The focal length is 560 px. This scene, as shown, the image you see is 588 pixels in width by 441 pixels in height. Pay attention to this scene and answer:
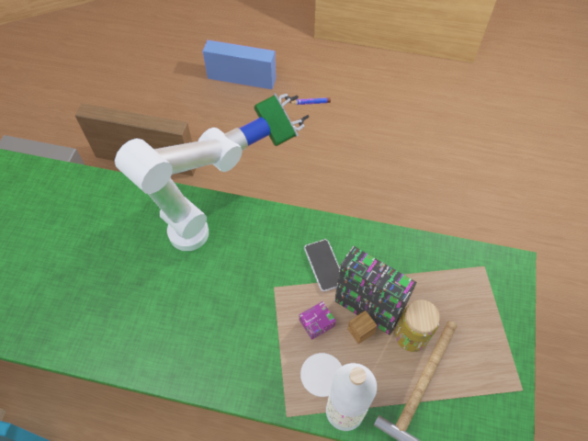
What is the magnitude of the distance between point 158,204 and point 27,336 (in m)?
0.480

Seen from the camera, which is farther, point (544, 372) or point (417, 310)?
point (544, 372)

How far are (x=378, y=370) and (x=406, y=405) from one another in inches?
4.10

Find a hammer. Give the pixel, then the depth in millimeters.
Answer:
(417, 390), 1293 millimeters

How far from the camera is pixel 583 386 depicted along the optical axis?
2.196m

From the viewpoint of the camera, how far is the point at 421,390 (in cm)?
129.2

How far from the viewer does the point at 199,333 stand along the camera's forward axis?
4.561 ft

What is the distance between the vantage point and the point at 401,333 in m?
1.318

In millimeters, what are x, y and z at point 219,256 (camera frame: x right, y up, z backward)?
(-201, -97, -1498)

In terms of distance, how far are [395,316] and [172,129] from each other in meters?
1.529

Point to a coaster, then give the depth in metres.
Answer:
[319,373], 1.334 metres

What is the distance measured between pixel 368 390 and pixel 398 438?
0.261 meters

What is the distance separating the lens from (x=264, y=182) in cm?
268.8

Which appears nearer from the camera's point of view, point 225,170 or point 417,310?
point 417,310

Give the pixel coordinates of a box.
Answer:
(373, 288)

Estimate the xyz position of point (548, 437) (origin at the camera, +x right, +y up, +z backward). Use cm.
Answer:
(95.8, -81.6, -210.0)

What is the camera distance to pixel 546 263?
8.097ft

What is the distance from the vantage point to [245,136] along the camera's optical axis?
148.9cm

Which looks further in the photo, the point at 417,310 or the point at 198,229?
the point at 198,229

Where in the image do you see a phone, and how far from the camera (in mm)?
[323, 265], 1475 mm

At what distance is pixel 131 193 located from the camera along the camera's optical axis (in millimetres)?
1602
